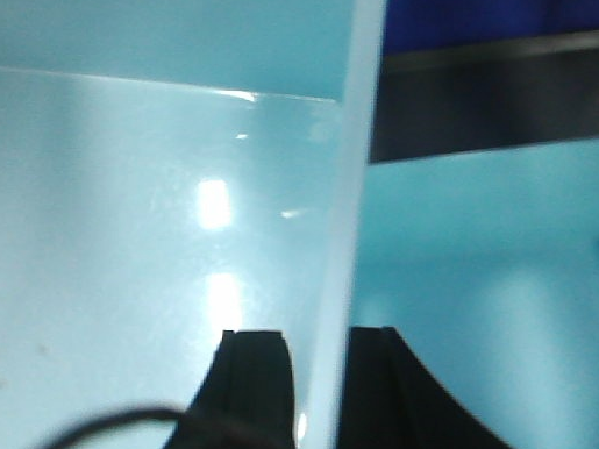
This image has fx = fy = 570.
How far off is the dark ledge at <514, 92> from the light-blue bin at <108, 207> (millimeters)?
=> About 370 mm
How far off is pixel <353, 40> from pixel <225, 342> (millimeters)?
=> About 74 mm
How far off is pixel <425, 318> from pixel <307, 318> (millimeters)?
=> About 176 mm
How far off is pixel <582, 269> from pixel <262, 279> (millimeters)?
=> About 242 mm
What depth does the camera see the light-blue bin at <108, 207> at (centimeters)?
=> About 20.2 cm
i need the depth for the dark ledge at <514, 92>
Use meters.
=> About 0.464 m
